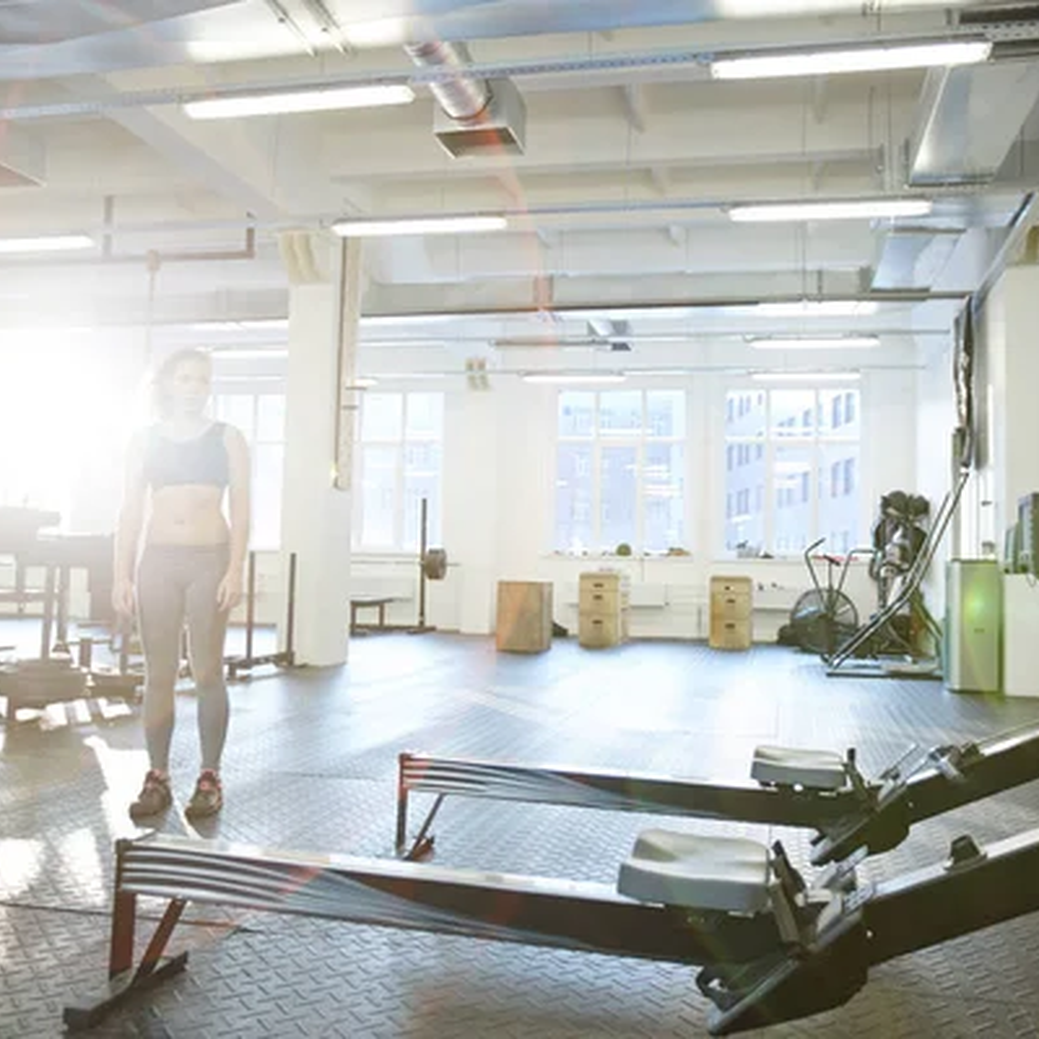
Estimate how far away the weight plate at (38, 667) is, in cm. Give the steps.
Opposite edges: (1, 671), (77, 668)
Physical size ≈ 40.4 cm
Size in pixels = sqrt((77 - 1)^2 + (671 - 668)^2) = 76 px
Focal length ≈ 950 px
Depth = focal length * physical size / size in pixels = 950 * 40.4 / 76 = 505.0 cm
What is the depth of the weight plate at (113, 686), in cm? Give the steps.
Opposite edges: (90, 684), (142, 686)
Physical size ≈ 30.3 cm
Size in pixels = sqrt((142 - 90)^2 + (686 - 684)^2) = 52 px
Depth = focal length * physical size / size in pixels = 950 * 30.3 / 52 = 553.6 cm
